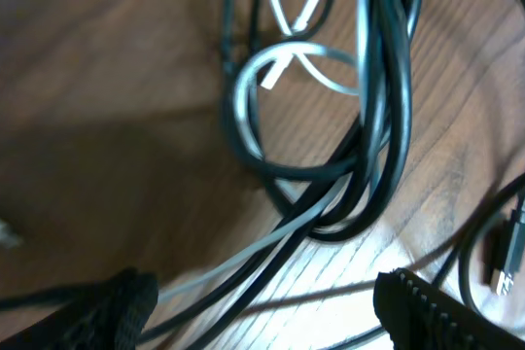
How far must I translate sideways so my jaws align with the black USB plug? right 130 mm
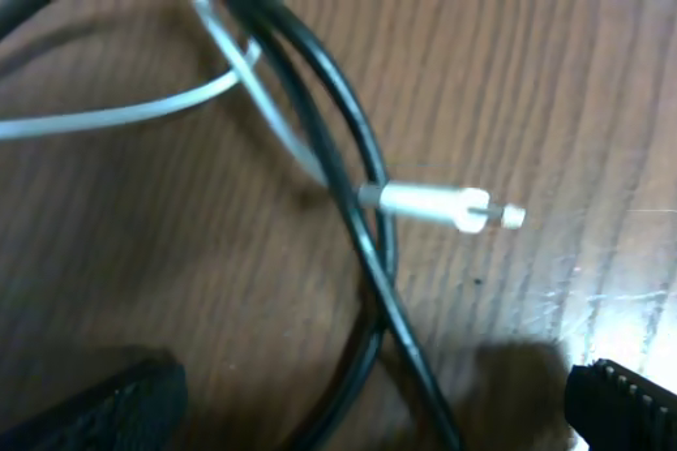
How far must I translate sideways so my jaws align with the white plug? right 13 mm
